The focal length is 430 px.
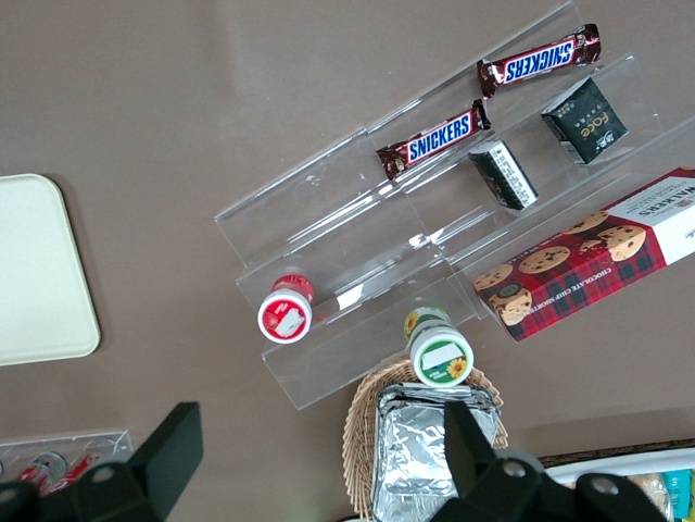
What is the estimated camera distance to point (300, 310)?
0.410m

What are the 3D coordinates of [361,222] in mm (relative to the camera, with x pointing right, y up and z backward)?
(9, 46, -563)

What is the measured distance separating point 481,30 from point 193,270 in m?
0.471

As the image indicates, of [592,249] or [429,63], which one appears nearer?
[592,249]

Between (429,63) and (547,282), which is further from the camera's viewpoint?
(429,63)

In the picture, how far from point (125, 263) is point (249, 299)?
0.608 ft

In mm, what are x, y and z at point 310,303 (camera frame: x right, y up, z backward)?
(-45, -47, -440)

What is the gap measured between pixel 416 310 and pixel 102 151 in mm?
432

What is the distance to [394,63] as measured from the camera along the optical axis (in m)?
0.525

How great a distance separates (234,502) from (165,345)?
0.901ft

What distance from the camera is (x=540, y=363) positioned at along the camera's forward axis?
2.022 ft

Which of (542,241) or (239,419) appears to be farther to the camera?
(239,419)

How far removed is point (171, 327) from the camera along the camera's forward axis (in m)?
0.597

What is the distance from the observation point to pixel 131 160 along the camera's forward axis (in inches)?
21.35

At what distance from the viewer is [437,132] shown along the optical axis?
478 mm

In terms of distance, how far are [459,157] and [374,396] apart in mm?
338

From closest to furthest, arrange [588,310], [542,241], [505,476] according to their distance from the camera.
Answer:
[505,476] < [542,241] < [588,310]

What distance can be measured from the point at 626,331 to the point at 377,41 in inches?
20.14

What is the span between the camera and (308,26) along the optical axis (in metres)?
0.513

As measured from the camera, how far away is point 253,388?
0.622 m

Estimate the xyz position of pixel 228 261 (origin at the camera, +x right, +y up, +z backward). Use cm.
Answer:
(-16.8, -0.5, -57.6)

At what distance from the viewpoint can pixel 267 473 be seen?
655 millimetres

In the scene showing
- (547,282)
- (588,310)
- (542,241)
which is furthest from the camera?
(588,310)
